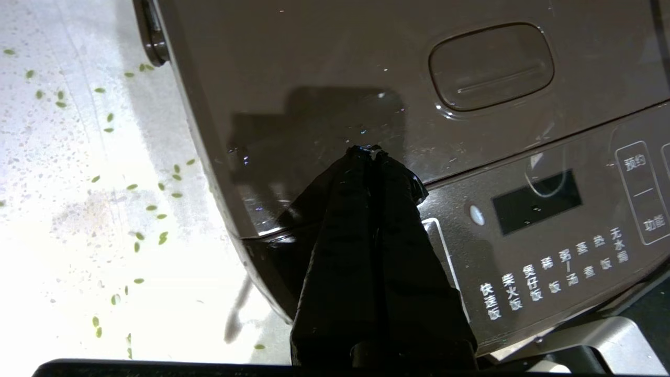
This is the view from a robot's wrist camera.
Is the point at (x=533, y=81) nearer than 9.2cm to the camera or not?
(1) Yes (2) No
(2) No

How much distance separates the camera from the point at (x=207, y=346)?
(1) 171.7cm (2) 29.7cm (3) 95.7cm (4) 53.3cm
(2) 29.7cm

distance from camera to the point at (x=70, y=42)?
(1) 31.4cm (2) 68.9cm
(1) 31.4cm

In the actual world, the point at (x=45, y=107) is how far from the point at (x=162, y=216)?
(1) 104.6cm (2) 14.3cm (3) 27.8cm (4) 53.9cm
(2) 14.3cm

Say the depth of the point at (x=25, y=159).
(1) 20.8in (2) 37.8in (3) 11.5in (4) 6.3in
(3) 11.5in

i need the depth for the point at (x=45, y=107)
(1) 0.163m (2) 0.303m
(2) 0.303m

